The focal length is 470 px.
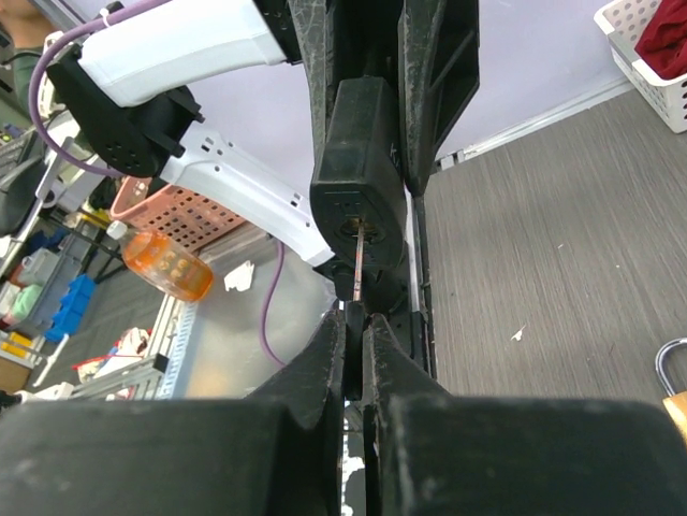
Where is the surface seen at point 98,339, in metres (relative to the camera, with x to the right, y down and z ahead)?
(-1.536, 0.509, 2.955)

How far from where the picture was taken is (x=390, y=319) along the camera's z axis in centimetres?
60.5

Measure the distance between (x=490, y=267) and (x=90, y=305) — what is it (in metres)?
3.42

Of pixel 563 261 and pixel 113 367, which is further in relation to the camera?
pixel 113 367

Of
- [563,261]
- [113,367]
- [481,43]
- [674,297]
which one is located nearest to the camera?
[674,297]

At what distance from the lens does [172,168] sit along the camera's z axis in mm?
455

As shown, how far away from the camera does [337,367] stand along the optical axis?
0.10 metres

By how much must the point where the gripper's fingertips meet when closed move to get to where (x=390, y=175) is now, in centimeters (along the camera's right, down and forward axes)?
(1.2, -4.7, 0.5)

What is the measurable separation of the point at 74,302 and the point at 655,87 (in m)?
3.70

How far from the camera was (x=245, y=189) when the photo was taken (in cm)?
47.5

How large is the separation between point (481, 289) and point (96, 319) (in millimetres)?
3191

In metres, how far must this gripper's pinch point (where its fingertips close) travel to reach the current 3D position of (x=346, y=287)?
0.41

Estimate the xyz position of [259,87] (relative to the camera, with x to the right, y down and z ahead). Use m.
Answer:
(-0.133, -0.270, 0.746)

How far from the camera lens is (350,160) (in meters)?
0.15

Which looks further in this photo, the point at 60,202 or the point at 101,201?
the point at 101,201

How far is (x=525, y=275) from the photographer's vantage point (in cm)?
53.8

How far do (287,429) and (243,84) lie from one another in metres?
0.78

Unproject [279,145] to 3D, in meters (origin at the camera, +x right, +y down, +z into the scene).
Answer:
(-0.112, -0.198, 0.828)

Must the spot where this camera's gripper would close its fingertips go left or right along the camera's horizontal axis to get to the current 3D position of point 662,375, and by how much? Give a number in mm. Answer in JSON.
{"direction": "right", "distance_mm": 278}

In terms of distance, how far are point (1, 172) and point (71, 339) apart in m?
3.00

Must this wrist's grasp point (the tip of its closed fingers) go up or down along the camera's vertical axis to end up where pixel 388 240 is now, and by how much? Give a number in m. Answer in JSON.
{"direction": "up", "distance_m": 0.026}

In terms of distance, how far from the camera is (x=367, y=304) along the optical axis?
59.4 cm

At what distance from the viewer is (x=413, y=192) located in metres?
0.17

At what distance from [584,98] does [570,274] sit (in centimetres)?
32.4

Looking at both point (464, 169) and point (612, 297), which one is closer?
point (612, 297)

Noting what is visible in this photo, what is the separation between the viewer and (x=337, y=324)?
126mm

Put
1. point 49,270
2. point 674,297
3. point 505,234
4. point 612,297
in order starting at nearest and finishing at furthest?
point 674,297, point 612,297, point 505,234, point 49,270
